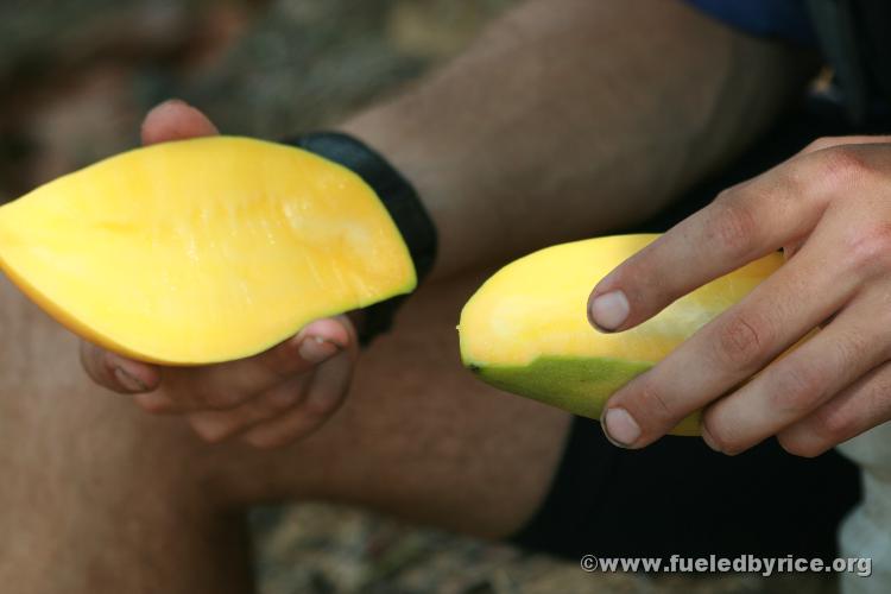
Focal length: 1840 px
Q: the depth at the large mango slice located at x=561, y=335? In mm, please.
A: Approximately 579 millimetres.
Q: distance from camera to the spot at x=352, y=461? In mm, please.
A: I'd say 784 millimetres.
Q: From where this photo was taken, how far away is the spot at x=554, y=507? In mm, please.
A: Somewhere near 787 millimetres.
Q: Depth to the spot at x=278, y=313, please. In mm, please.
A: About 638 millimetres.
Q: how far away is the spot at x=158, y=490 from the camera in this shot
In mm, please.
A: It's 764 millimetres away.
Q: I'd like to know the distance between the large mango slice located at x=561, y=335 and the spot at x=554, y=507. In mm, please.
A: It comes to 222 millimetres.
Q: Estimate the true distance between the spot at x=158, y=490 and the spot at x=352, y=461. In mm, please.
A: roughly 82 millimetres
